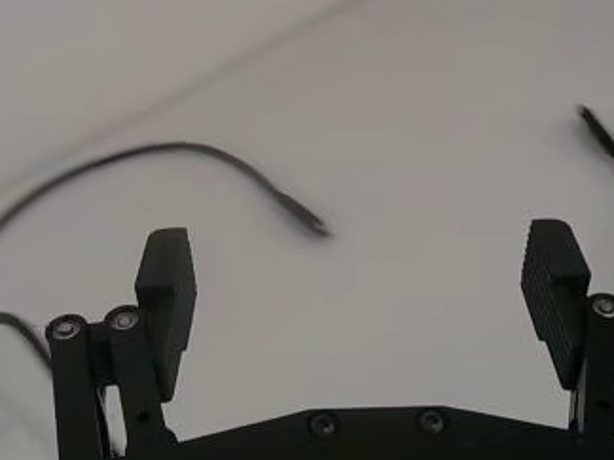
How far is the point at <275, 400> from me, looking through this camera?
About 29.4 centimetres.
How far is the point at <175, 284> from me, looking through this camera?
About 15.9 centimetres.
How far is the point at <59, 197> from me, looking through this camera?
About 46.3 centimetres.
